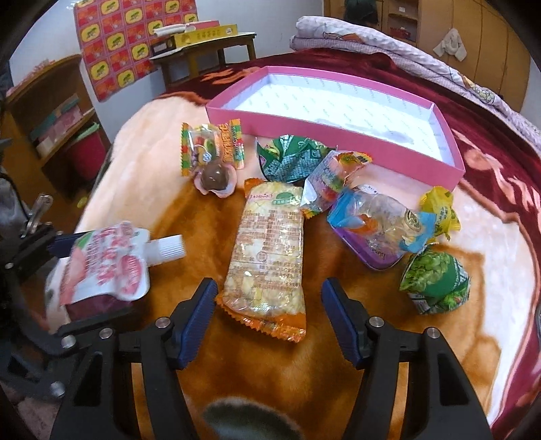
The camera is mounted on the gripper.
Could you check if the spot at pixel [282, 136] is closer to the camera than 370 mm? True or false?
true

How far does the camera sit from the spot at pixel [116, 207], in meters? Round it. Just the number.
0.17

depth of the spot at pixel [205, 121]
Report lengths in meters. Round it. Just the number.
0.24

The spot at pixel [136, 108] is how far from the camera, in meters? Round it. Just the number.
0.97

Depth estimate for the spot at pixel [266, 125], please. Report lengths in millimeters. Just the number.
192

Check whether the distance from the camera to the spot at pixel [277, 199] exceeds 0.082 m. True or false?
true

